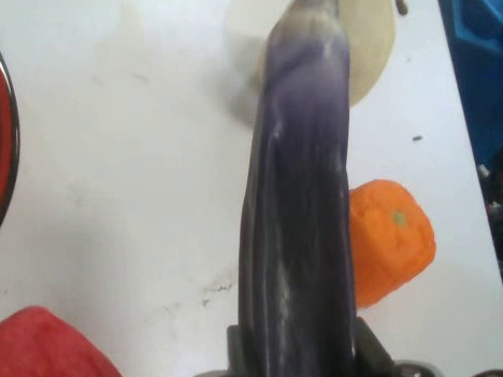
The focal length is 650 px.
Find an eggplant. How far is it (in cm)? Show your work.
Position in the image: (297, 303)
Edge pixels: (241, 231), (347, 225)
Span in pixels = √((347 - 241)² + (231 - 225)²) = 106 px
Real span ≈ 2.9 cm
Distance from the camera = focal length × real span / span in pixels = 650 × 2.9 / 106 = 17.8 cm
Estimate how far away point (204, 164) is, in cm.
36.1
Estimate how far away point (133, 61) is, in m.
0.371
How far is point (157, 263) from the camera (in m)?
0.327
